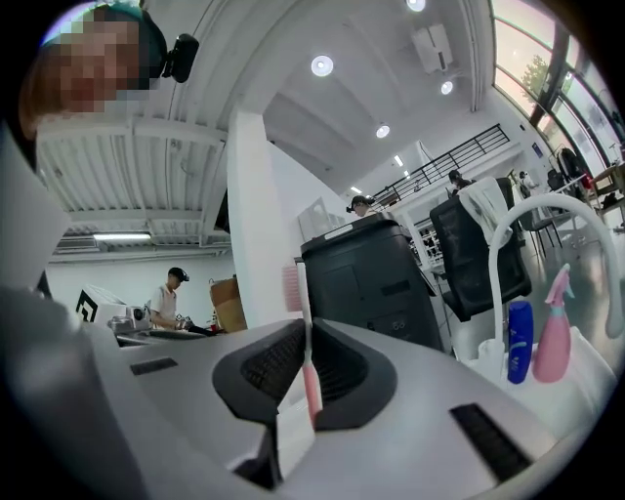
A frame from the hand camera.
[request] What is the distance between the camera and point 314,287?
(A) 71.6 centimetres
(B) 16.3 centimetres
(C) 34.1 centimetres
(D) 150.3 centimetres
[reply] A
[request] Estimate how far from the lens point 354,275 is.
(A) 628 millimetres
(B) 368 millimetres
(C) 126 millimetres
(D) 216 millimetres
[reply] A
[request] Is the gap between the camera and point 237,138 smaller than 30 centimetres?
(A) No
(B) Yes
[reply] A
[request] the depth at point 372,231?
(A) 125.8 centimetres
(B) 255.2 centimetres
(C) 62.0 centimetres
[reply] C
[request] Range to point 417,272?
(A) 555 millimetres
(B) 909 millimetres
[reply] A
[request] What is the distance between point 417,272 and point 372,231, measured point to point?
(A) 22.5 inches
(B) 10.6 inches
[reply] B
